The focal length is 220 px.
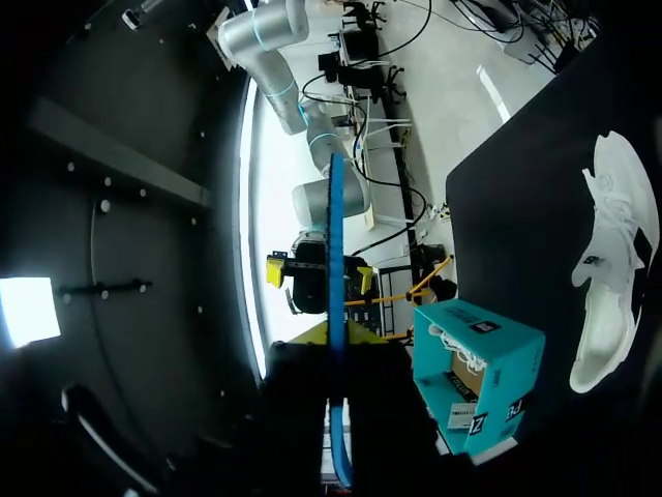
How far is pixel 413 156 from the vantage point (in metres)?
2.733

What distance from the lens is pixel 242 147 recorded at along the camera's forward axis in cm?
298.8

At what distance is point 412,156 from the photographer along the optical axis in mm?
2788

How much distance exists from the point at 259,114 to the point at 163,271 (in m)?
3.061

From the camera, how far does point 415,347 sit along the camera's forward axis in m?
0.614

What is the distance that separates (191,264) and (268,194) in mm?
1650

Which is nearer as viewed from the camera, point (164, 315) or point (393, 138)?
point (164, 315)

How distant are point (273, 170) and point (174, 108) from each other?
209.9 cm

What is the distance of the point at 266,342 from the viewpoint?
3.128 m

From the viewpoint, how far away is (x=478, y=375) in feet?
1.427

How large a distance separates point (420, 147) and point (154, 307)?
3.937 meters

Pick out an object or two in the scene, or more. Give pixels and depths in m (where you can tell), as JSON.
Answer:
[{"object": "shoebox", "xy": [478, 373]}, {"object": "shoe", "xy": [610, 280]}, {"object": "insole", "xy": [335, 237], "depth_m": 0.099}]

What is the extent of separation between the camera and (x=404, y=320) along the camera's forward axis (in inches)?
116.62

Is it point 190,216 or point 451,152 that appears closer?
point 451,152

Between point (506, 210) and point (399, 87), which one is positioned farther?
point (399, 87)

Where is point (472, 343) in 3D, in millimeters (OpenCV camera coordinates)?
(243, 178, 304)

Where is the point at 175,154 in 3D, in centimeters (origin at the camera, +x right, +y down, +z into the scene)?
(-242.6, -133.6, 241.7)

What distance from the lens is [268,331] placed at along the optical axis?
10.271 feet
